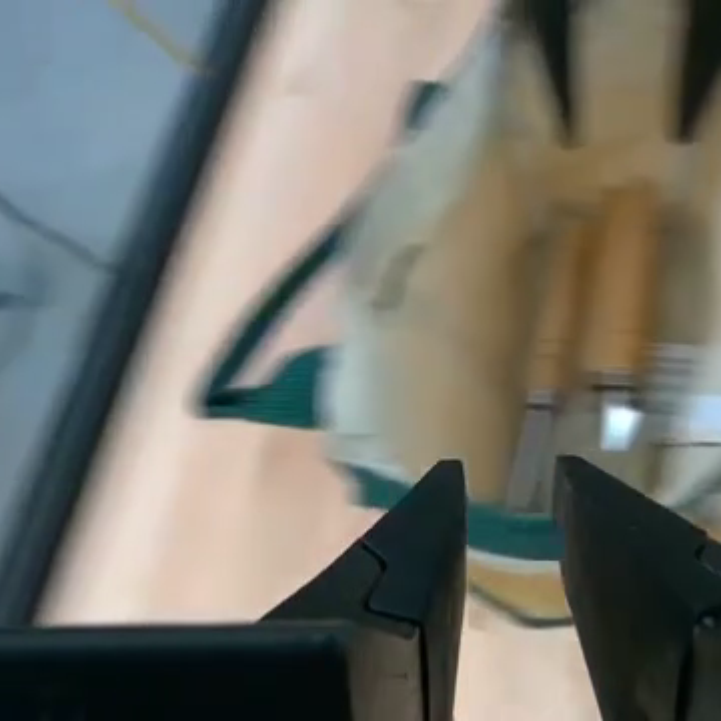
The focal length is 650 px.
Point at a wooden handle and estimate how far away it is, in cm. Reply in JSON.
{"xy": [617, 329], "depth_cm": 29.6}
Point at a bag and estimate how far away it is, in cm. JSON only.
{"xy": [497, 153], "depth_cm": 23.9}
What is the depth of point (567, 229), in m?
0.306
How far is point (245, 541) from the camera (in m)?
0.332
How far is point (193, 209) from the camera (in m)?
0.438
